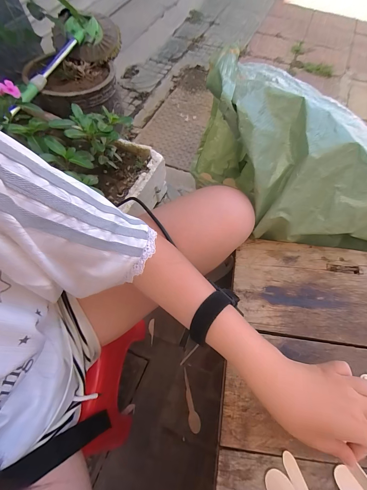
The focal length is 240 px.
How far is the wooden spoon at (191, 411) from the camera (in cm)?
63.4
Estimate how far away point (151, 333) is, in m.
0.699
